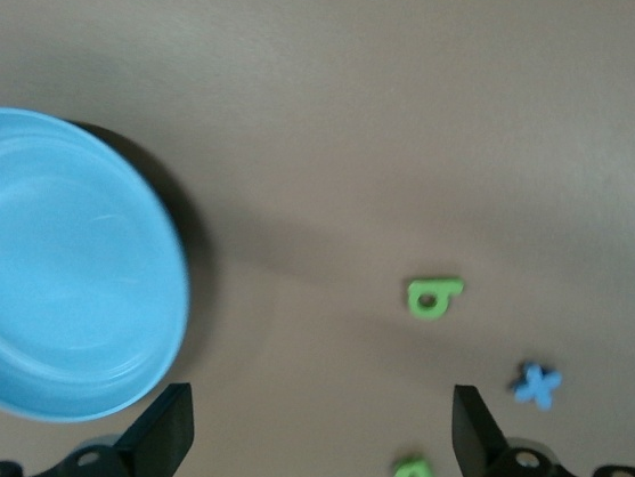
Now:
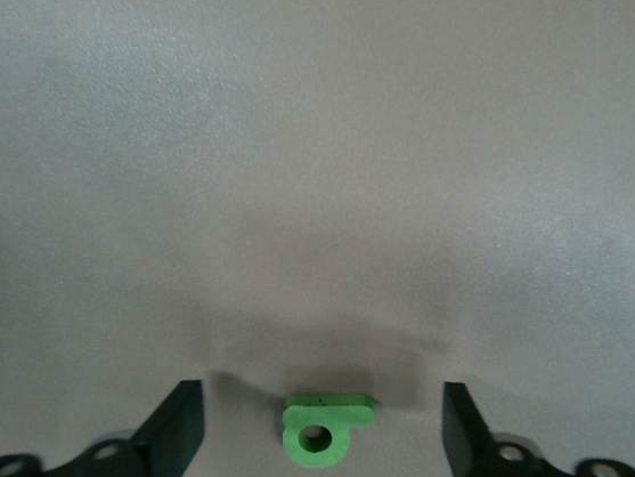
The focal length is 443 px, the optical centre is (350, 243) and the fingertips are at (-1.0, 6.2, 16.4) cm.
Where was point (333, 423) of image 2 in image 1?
[438, 292]
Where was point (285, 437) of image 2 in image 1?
[410, 300]
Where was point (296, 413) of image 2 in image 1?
[416, 287]
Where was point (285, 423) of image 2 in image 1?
[409, 293]
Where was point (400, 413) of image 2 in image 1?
[479, 288]
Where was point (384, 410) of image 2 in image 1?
[470, 285]
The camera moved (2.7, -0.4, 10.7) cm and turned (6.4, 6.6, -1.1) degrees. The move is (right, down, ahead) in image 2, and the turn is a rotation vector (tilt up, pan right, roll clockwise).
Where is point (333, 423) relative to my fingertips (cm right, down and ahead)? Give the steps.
Same point in image 1: (438, 292)
Lens distortion: small
Without the rotation = (438, 292) rotated by (-6.4, -6.6, 1.1) degrees = (386, 343)
Shift in y = 343 - 423 = -80 px
Pixels from centre = 343 - 243 = 100 px
Depth = (focal length · move down - pixels from centre · move ahead) / shift = (443 · (-0.4) - 100 · 10.7) / (-80) = (-177.2 - 1070) / (-80) = -1247.2 / (-80) = 15.6 cm
Right of the camera = (x - centre x) · depth / focal length = (333 - 350) · 15.6 / 443 = -0.6 cm
Down from the camera = (y - centre y) · depth / focal length = (423 - 243) · 15.6 / 443 = 6.3 cm
Offset = (right, down, depth) - fingertips = (-0.6, 6.3, 15.6) - (-1.0, 6.2, 16.4) = (0.4, 0.1, -0.8) cm
Between the fingers? yes
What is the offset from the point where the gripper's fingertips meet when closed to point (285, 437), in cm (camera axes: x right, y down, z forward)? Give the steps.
Same point in image 1: (410, 300)
Lens distortion: small
Without the rotation = (410, 300) rotated by (-6.4, -6.6, 1.1) degrees = (358, 351)
Shift in y = 351 - 437 = -86 px
Pixels from centre = 351 - 243 = 108 px
Depth = (focal length · move down - pixels from centre · move ahead) / shift = (443 · (-0.4) - 108 · 10.7) / (-86) = (-177.2 - 1155.6) / (-86) = -1332.8 / (-86) = 15.5 cm
Right of the camera = (x - centre x) · depth / focal length = (285 - 350) · 15.5 / 443 = -2.3 cm
Down from the camera = (y - centre y) · depth / focal length = (437 - 243) · 15.5 / 443 = 6.8 cm
Offset = (right, down, depth) - fingertips = (-2.3, 6.8, 15.5) - (-1.0, 6.2, 16.4) = (-1.3, 0.6, -0.9) cm
Between the fingers? yes
